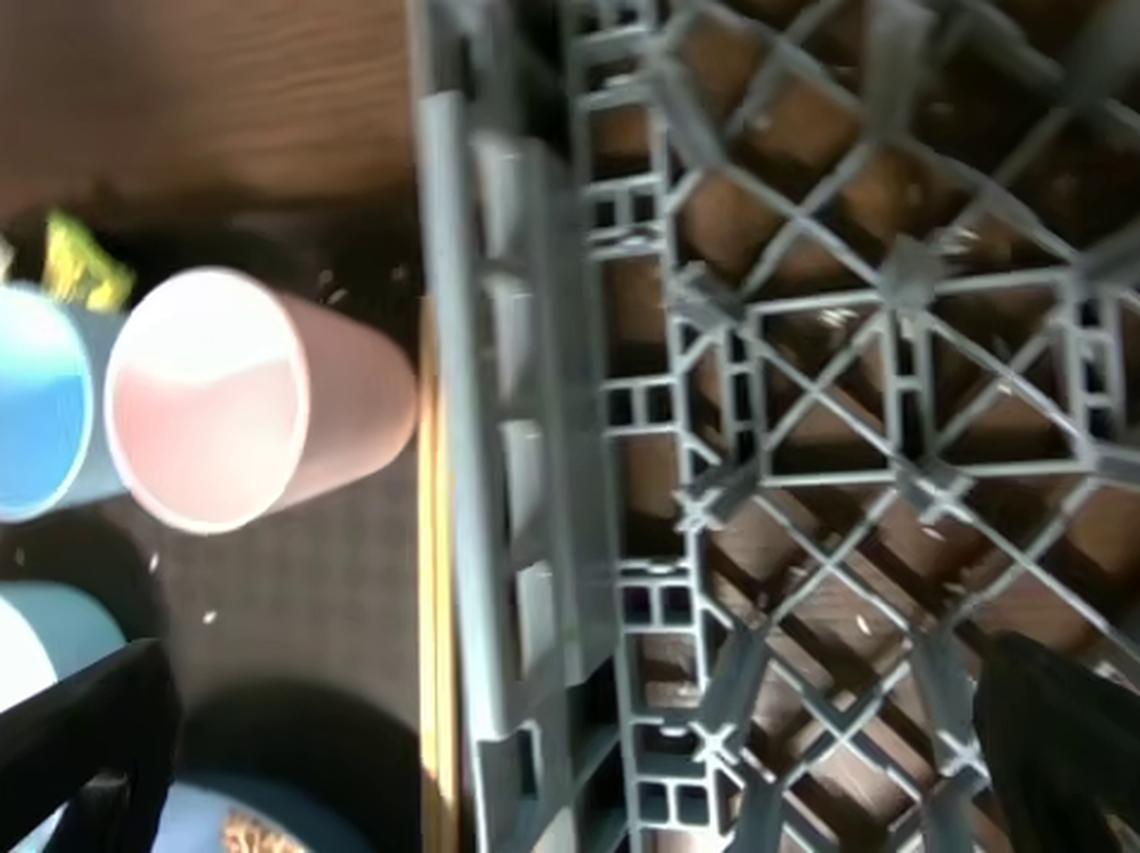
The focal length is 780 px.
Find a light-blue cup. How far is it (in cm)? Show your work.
Position in the image: (29, 347)
Opposite edges: (27, 287), (27, 517)
Apparent span = 517 - 287 = 230 px
Real span ≈ 7.6 cm
Depth = focal length · real span / apparent span = 780 · 7.6 / 230 = 25.8 cm
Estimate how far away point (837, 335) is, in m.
0.242
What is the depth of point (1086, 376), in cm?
21.9
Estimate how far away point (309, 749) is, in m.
0.320
